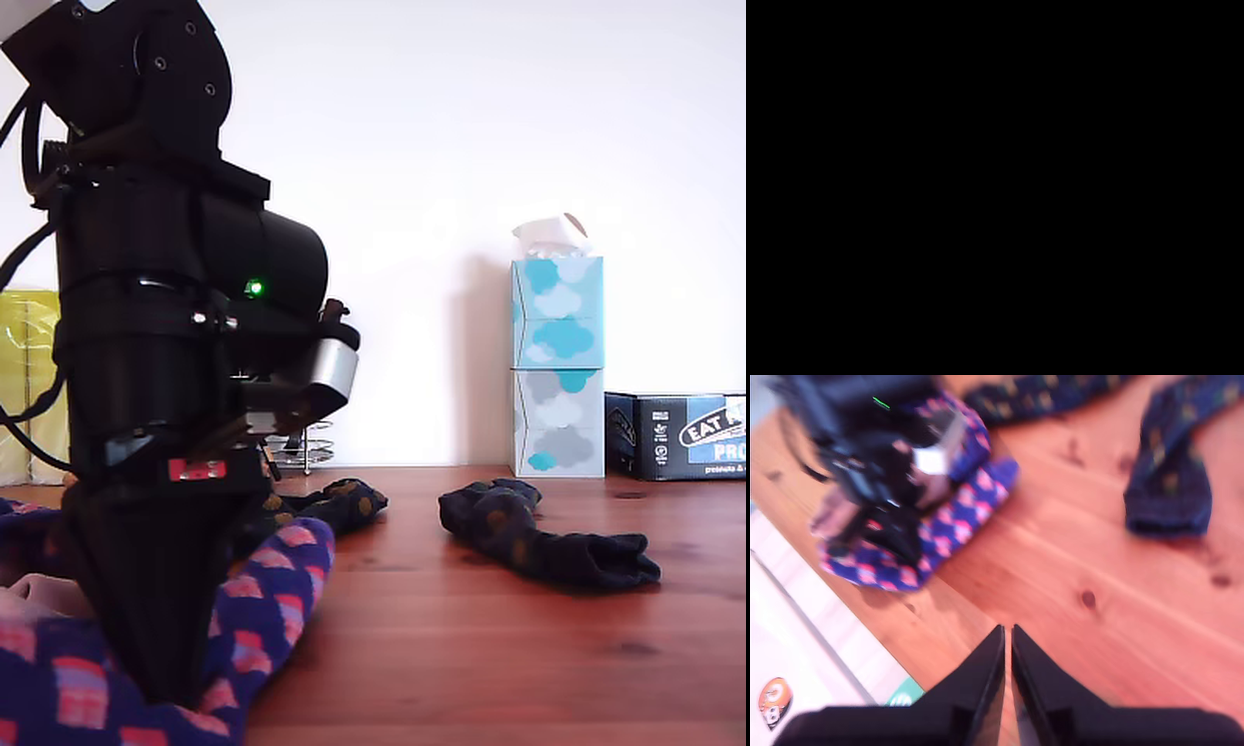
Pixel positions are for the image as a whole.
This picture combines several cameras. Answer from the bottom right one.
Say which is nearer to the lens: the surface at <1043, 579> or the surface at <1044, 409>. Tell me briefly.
The surface at <1043, 579> is closer.
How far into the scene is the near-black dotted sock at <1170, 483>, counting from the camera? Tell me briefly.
The camera is 317 millimeters from the near-black dotted sock at <1170, 483>.
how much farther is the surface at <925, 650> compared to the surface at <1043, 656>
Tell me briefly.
Around 227 millimeters deeper.
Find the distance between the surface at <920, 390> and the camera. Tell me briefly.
Estimated at 256 millimeters.
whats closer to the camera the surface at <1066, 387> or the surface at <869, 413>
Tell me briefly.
The surface at <869, 413> is nearer the lens.
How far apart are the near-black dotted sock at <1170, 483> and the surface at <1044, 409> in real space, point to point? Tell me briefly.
Estimated: 183 millimeters.
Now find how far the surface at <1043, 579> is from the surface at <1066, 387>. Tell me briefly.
Straight line: 242 millimeters.
